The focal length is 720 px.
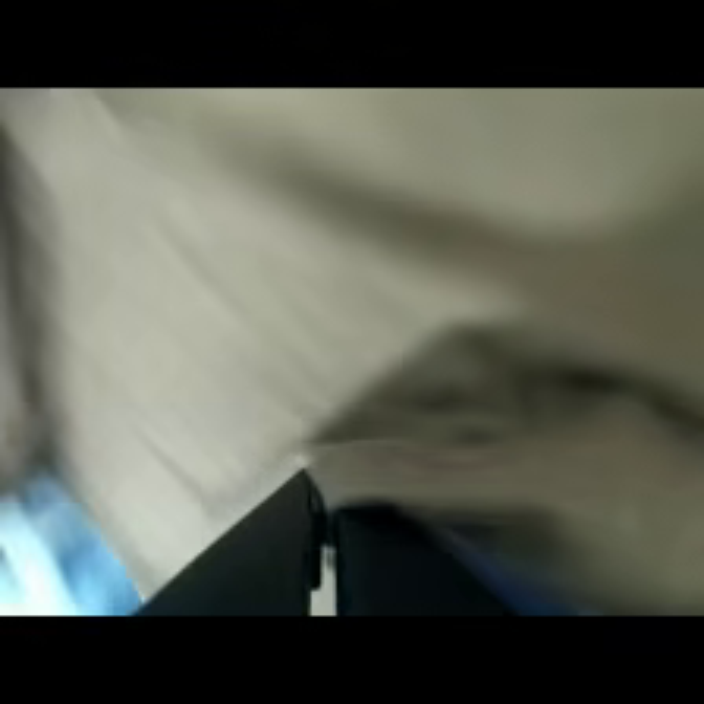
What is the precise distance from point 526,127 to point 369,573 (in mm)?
105

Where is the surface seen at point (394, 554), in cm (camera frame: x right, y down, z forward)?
(1.4, 2.7, 11.7)

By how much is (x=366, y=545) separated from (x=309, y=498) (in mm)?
26

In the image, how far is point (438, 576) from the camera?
0.109 m

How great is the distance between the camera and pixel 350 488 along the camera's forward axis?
15.1 centimetres

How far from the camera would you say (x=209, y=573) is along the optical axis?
0.109 meters

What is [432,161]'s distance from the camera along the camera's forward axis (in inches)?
7.02

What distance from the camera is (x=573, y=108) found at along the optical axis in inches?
5.93

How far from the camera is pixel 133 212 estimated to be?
0.287 metres

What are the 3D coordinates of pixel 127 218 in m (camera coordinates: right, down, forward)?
(-0.073, -0.070, 0.292)

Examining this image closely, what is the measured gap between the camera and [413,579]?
108 mm

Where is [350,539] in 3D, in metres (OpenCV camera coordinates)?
(0.008, 0.027, 0.129)

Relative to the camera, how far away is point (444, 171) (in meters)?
0.177

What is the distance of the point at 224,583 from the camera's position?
10.6 centimetres

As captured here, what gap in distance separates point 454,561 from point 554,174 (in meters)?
0.091
